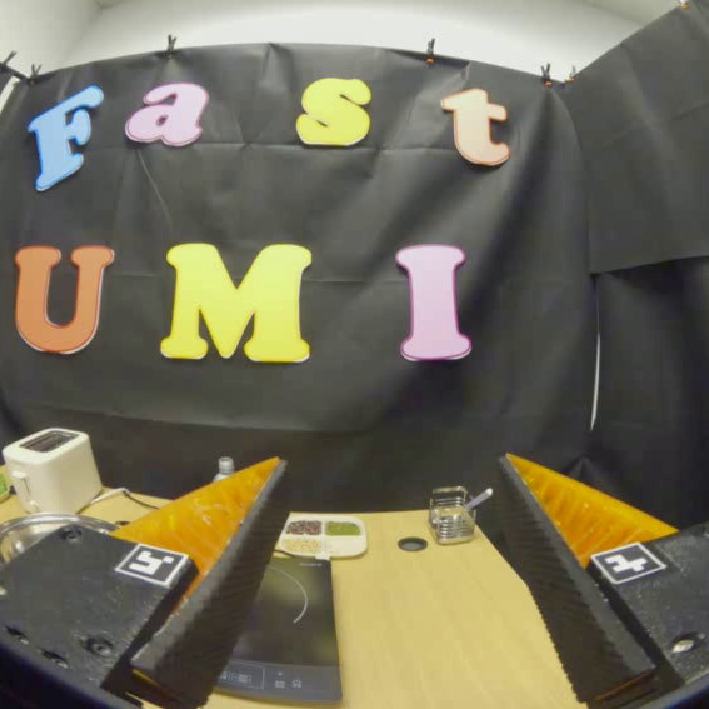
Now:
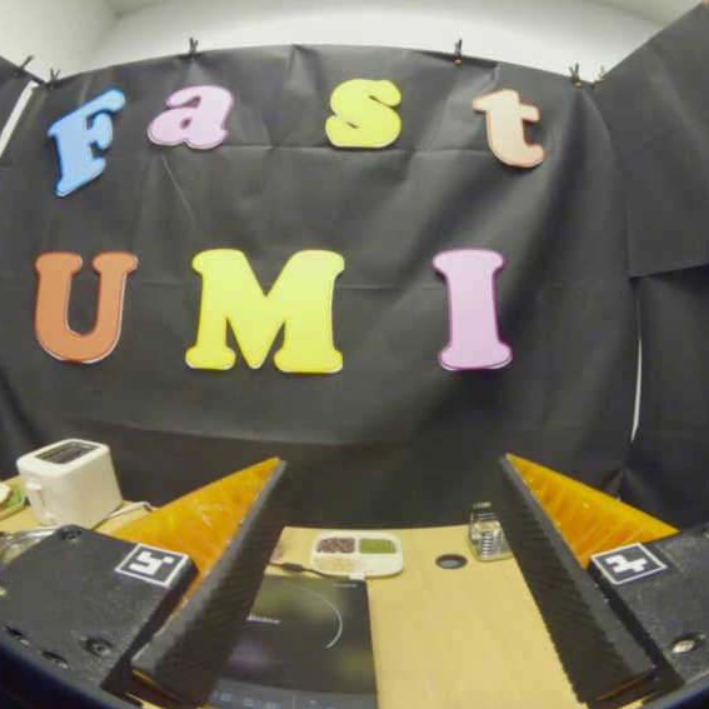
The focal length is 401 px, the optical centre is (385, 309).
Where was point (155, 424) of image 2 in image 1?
[131, 412]
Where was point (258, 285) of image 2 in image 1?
[229, 278]
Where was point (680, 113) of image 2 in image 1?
[647, 115]
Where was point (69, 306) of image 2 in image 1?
[48, 299]
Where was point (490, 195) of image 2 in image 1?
[455, 192]
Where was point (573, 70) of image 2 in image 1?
[544, 70]
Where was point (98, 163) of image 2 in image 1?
[76, 158]
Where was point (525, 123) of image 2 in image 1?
[492, 122]
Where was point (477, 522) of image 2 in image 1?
[436, 506]
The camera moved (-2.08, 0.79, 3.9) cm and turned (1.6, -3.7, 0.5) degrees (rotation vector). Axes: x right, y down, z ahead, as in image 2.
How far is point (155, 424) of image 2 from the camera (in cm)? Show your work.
Match in image 1: (131, 412)
Lens distortion: too large to triangulate
Depth ≈ 77.4 cm
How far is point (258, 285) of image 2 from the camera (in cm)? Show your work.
Match in image 1: (229, 278)
Lens distortion: too large to triangulate
Depth ≈ 82.2 cm
